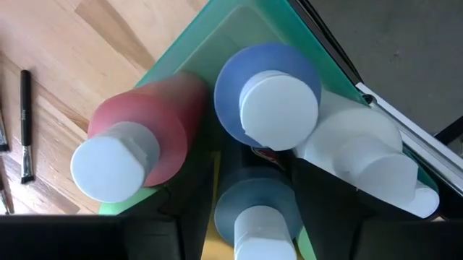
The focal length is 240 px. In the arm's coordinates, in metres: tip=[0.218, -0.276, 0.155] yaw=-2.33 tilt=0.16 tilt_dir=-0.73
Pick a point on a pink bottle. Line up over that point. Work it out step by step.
Pink bottle: at (155, 126)
Where the gripper would land: (253, 166)
Offset right in the picture ≈ -0.043 m
Offset up in the picture ≈ 0.024 m
Picture right, in the arm's axes = (cos(yaw), sin(yaw)) = (cos(-2.33), sin(-2.33)) = (-0.688, -0.725)
Picture up, in the arm's axes = (-sin(yaw), cos(yaw)) = (0.725, -0.688)
Move = offset right * picture right + offset up * picture up = -0.043 * (-0.688, -0.725) + 0.024 * (0.725, -0.688) = (0.047, 0.015) m
Target = tip + move = (0.218, -0.276) + (0.047, 0.015) = (0.265, -0.261) m
Distance to move = sqrt(0.047^2 + 0.015^2) = 0.049 m
Already lined up (within 0.02 m)? 0.049 >= 0.02, so no
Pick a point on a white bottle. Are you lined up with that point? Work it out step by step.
White bottle: at (362, 147)
Where the gripper would land: (253, 166)
Offset right in the picture ≈ 0.044 m
Offset up in the picture ≈ 0.015 m
Picture right, in the arm's axes = (cos(yaw), sin(yaw)) = (cos(-2.33), sin(-2.33)) = (-0.688, -0.725)
Picture up, in the arm's axes = (-sin(yaw), cos(yaw)) = (0.725, -0.688)
Move = offset right * picture right + offset up * picture up = 0.044 * (-0.688, -0.725) + 0.015 * (0.725, -0.688) = (-0.019, -0.042) m
Target = tip + move = (0.218, -0.276) + (-0.019, -0.042) = (0.199, -0.318) m
Distance to move = sqrt((-0.019)^2 + (-0.042)^2) = 0.046 m
Lined up (within 0.02 m)? 0.046 >= 0.02, so no
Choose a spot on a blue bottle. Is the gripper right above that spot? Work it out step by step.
Blue bottle: at (255, 206)
Where the gripper would land: (253, 166)
Offset right in the picture ≈ 0.000 m
Offset up in the picture ≈ -0.016 m
Picture right, in the arm's axes = (cos(yaw), sin(yaw)) = (cos(-2.33), sin(-2.33)) = (-0.688, -0.725)
Picture up, in the arm's axes = (-sin(yaw), cos(yaw)) = (0.725, -0.688)
Move = offset right * picture right + offset up * picture up = 0.000 * (-0.688, -0.725) + (-0.016) * (0.725, -0.688) = (-0.012, 0.011) m
Target = tip + move = (0.218, -0.276) + (-0.012, 0.011) = (0.206, -0.265) m
Distance to move = sqrt((-0.012)^2 + 0.011^2) = 0.016 m
Lined up (within 0.02 m)? 0.016 < 0.02, so yes
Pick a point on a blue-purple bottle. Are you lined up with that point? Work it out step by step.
Blue-purple bottle: at (268, 89)
Where the gripper would land: (253, 166)
Offset right in the picture ≈ 0.003 m
Offset up in the picture ≈ 0.039 m
Picture right, in the arm's axes = (cos(yaw), sin(yaw)) = (cos(-2.33), sin(-2.33)) = (-0.688, -0.725)
Picture up, in the arm's axes = (-sin(yaw), cos(yaw)) = (0.725, -0.688)
Move = offset right * picture right + offset up * picture up = 0.003 * (-0.688, -0.725) + 0.039 * (0.725, -0.688) = (0.026, -0.029) m
Target = tip + move = (0.218, -0.276) + (0.026, -0.029) = (0.244, -0.305) m
Distance to move = sqrt(0.026^2 + (-0.029)^2) = 0.039 m
Lined up (within 0.02 m)? 0.039 >= 0.02, so no
